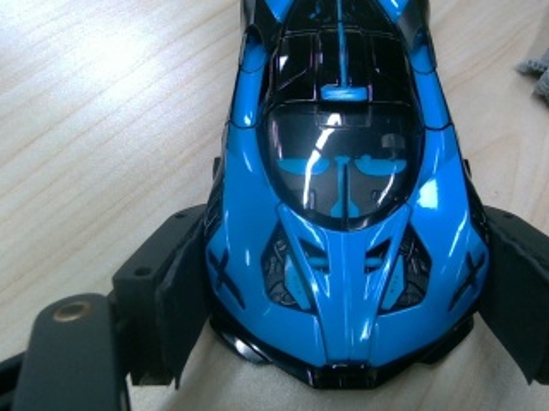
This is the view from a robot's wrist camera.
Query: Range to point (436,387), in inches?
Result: 4 inches
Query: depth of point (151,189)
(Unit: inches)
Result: 5 inches
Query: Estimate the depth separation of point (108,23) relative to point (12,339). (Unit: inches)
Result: 3 inches
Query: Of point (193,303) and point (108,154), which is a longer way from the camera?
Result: point (108,154)
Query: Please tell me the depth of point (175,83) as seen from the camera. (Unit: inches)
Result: 6 inches
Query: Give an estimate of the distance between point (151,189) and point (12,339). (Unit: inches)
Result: 2 inches
